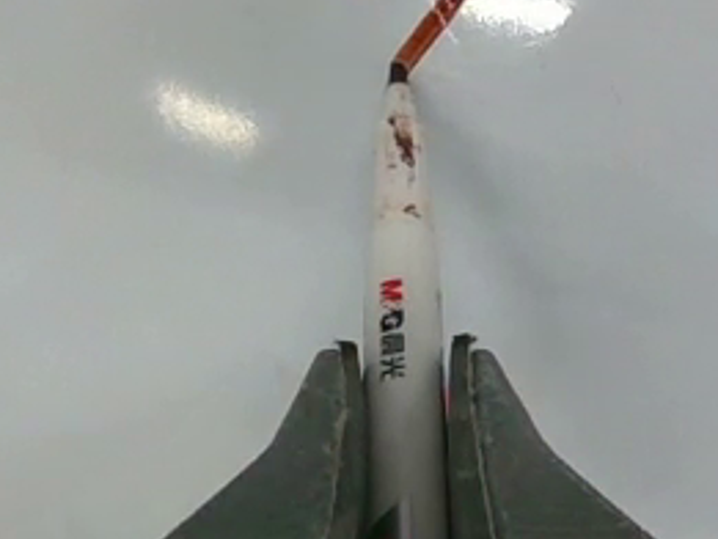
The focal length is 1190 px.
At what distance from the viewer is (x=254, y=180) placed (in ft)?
0.656

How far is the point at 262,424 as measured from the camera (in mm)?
222

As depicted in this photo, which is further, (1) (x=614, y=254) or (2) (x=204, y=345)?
(2) (x=204, y=345)

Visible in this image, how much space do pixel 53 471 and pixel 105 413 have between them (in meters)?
0.021

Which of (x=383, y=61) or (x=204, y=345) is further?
(x=204, y=345)

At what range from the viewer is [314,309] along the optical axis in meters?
0.207

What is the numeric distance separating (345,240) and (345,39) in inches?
1.36

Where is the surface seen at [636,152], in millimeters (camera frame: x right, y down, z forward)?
(42, -18, 176)

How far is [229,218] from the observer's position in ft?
0.672

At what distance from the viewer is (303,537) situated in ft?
0.288

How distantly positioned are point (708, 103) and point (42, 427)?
144mm

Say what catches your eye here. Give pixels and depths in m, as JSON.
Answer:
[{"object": "marker", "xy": [400, 224], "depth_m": 0.154}]

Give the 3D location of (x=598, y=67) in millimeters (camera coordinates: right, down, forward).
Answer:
(35, -30, 172)

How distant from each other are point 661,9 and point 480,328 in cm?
6.1

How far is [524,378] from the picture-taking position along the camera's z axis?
20.0cm

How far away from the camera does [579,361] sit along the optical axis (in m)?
0.195

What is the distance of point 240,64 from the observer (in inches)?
7.53
